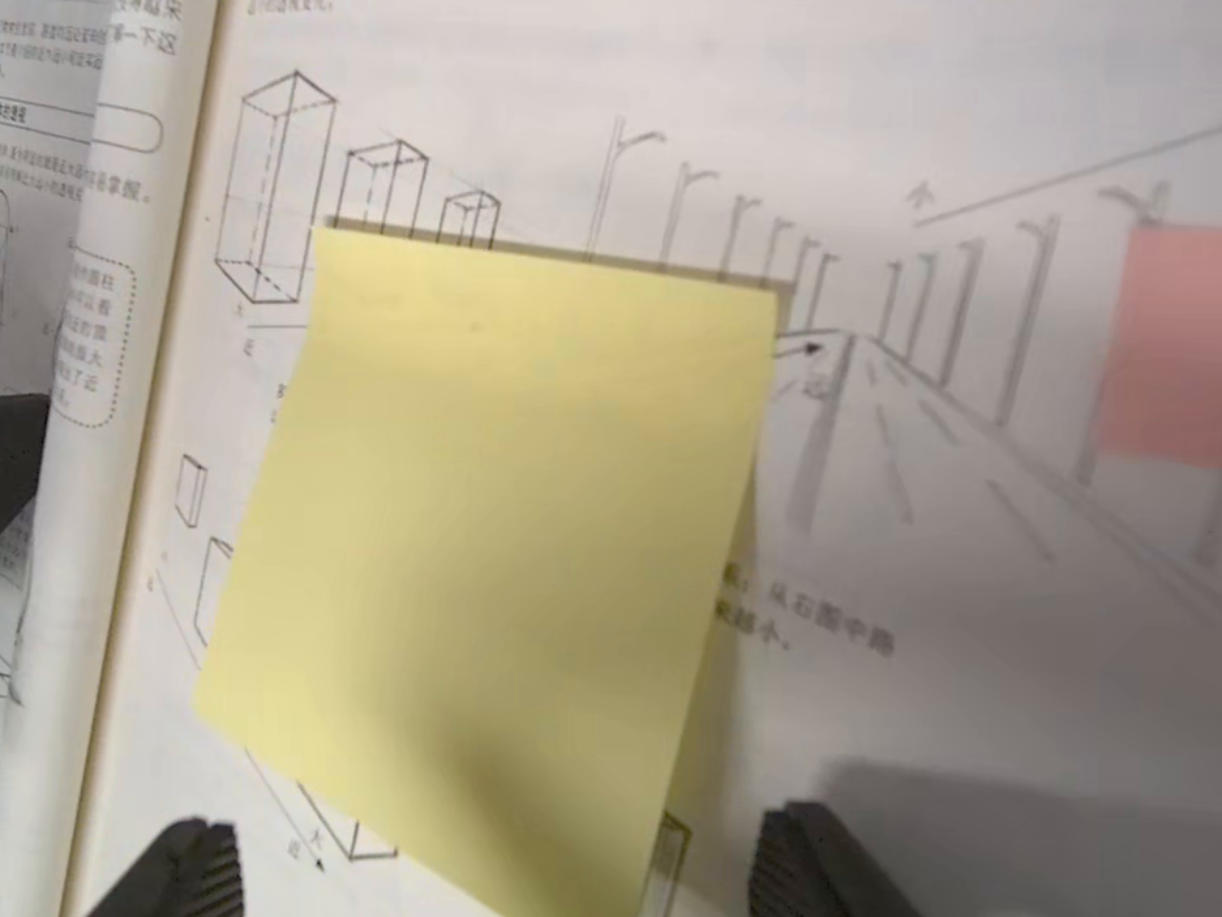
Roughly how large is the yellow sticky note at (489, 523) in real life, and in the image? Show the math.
True span ≈ 8.5 cm
Opposite edges: (403, 856), (561, 251)
Span in pixels = √((561 − 403)² + (856 − 251)²) = 625 px
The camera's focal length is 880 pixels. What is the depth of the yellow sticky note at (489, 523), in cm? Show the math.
Distance from the camera = focal length × true span / span in pixels = 880 × 8.5 / 625 = 12.0 cm
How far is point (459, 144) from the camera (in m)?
0.136
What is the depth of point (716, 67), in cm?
11.2
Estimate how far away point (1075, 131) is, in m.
0.090
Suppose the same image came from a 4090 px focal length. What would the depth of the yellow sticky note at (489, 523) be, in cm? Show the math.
Distance from the camera = focal length × true span / span in pixels = 4090 × 8.5 / 625 = 55.6 cm
